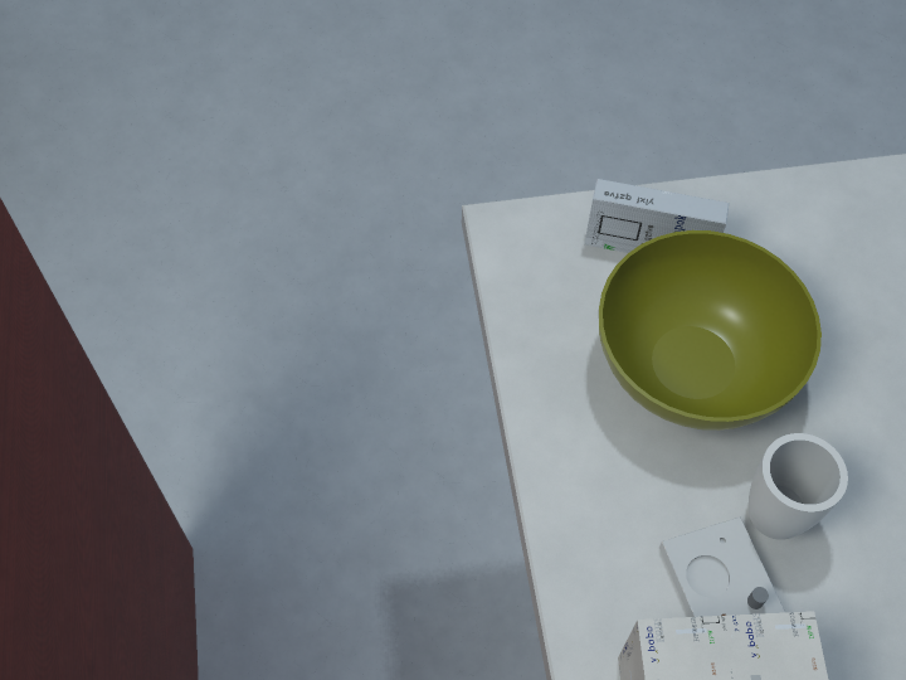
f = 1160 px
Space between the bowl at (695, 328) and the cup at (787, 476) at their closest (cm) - 2.2 centimetres
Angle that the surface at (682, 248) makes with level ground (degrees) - 75 degrees
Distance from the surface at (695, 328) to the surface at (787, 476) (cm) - 14.2 centimetres
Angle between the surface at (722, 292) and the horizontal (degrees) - 49 degrees
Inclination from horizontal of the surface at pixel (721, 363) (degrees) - 0 degrees
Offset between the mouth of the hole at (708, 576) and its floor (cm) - 0.4 centimetres
